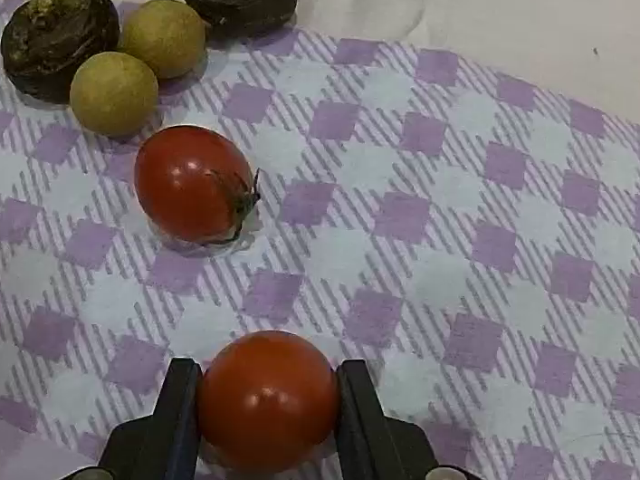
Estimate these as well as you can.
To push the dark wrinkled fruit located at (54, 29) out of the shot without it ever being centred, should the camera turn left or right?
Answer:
Right
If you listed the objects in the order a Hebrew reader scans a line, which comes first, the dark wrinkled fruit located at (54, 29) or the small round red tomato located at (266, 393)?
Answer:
The small round red tomato
